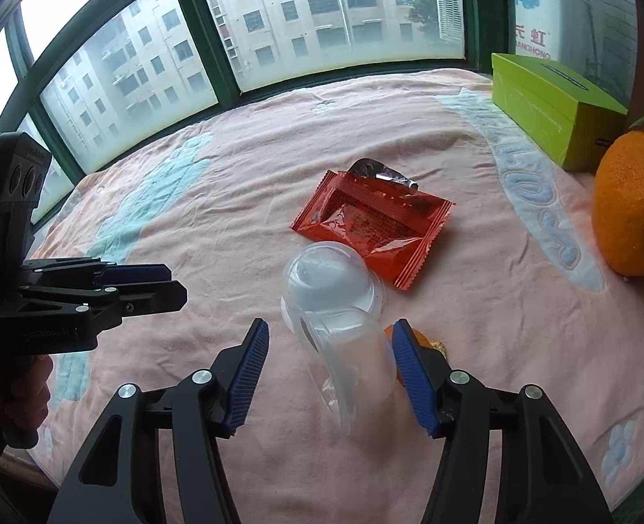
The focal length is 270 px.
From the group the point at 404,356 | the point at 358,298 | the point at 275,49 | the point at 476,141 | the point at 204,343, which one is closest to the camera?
the point at 404,356

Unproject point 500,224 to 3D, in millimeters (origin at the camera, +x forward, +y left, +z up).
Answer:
(177, -142, 29)

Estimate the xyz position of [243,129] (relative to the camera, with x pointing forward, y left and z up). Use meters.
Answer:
(0.406, 0.136, 0.227)

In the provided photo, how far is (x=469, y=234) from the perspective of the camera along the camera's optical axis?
180mm

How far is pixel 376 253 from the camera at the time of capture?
0.581ft

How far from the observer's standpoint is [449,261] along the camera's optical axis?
0.171 m

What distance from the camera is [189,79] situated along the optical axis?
45.6 cm

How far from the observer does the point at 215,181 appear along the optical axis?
31.3cm

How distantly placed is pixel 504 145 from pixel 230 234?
31.7 cm

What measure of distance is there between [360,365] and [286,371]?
6.9cm

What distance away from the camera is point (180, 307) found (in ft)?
0.475

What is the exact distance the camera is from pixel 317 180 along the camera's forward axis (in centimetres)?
25.8

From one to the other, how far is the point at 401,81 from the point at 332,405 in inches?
19.58

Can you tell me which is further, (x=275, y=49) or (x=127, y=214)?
(x=275, y=49)

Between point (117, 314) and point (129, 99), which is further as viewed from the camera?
point (129, 99)

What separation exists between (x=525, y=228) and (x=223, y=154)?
0.387 metres

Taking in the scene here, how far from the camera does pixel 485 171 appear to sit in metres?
0.217

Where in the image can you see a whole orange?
(637, 197)

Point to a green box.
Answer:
(554, 102)
